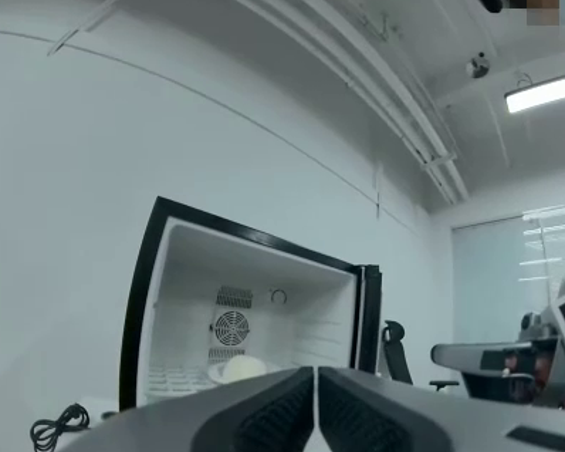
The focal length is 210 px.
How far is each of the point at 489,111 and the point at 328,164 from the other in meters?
2.483

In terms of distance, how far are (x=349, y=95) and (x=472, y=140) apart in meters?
2.029

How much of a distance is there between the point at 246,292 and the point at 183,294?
0.148m

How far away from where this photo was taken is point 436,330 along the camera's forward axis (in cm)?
192.1

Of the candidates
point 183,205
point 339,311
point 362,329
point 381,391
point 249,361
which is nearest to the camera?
point 381,391

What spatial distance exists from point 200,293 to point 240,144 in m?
0.942

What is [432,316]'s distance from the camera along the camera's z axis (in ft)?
6.608

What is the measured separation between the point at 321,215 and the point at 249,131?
672mm

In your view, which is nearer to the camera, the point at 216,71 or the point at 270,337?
the point at 270,337

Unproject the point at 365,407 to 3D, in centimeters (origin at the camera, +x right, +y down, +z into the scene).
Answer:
(2.8, 6.5, 5.7)

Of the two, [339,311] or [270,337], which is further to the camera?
[270,337]

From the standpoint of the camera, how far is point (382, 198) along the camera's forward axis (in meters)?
1.909

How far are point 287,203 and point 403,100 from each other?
1.266 m

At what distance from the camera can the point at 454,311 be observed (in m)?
1.866

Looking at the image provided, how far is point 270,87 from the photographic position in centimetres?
145.4

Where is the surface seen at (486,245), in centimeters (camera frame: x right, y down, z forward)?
(240.5, 13.9, 187.1)

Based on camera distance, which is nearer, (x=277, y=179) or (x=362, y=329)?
(x=362, y=329)

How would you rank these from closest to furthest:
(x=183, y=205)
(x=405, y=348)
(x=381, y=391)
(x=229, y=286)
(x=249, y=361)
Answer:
(x=381, y=391) → (x=183, y=205) → (x=249, y=361) → (x=229, y=286) → (x=405, y=348)

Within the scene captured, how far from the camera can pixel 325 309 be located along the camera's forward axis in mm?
467

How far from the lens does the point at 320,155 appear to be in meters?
1.543

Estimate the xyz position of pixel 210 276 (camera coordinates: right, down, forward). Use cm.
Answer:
(-16.7, 11.2, 48.0)

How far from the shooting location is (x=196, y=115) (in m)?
1.082

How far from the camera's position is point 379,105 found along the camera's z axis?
1561mm
